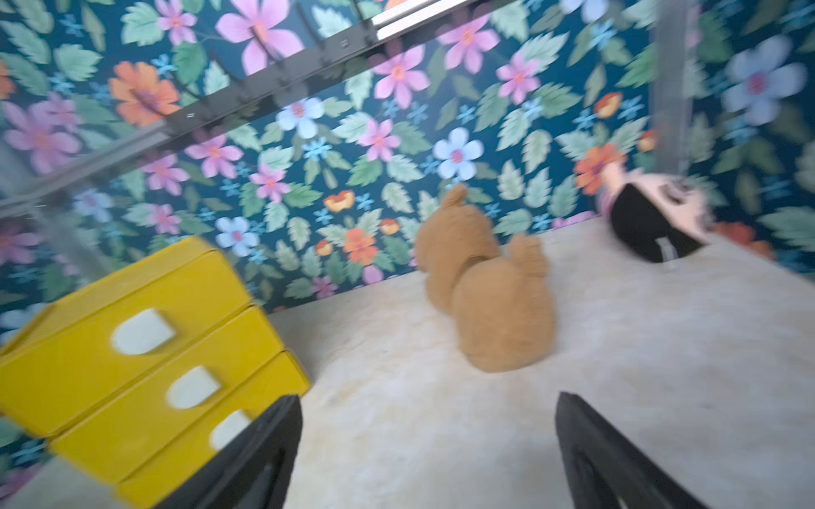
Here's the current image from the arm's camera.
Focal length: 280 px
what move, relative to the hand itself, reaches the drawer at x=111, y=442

left by 11.4 inches; down by 7.2 inches; forward by 3.8 inches

